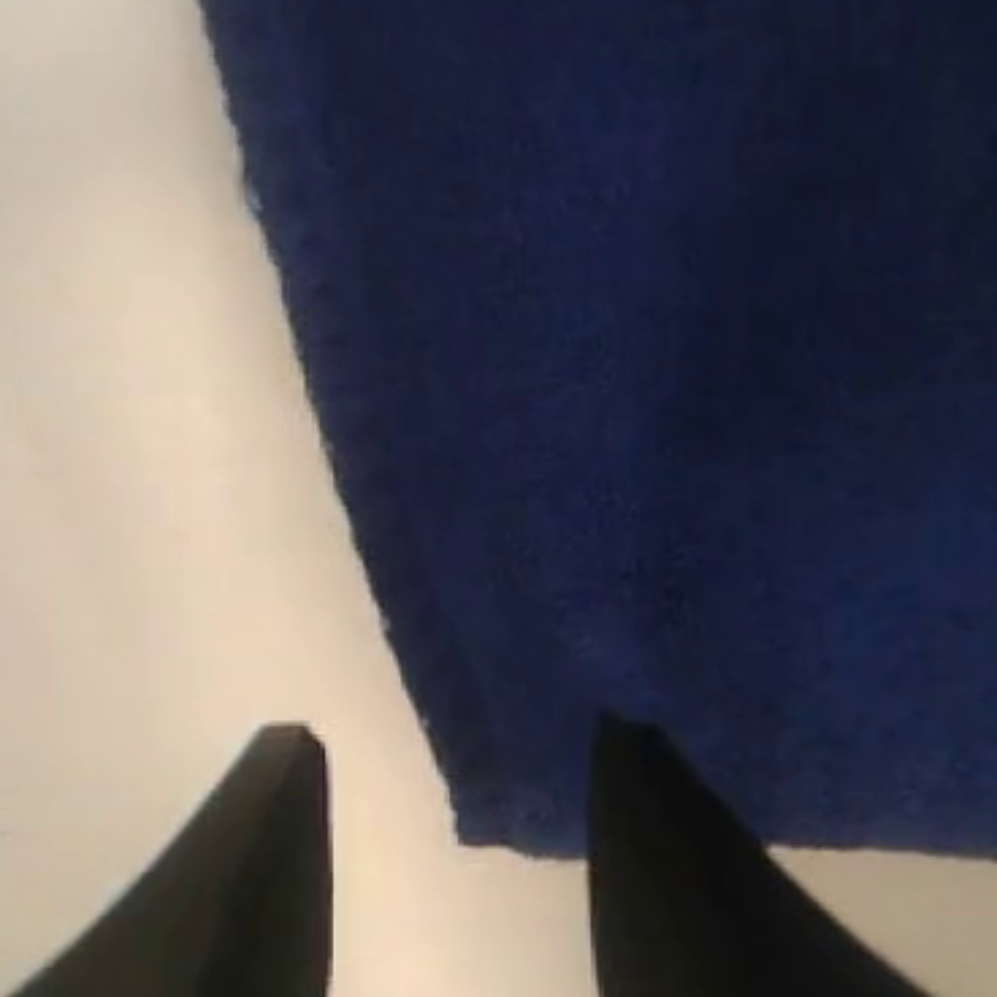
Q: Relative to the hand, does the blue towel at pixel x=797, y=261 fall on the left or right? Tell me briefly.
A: Should be right.
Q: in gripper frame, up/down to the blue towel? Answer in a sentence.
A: Shift 4.7 centimetres up to line up.
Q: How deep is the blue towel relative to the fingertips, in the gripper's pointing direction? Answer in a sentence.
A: I'd say 1.7 centimetres.
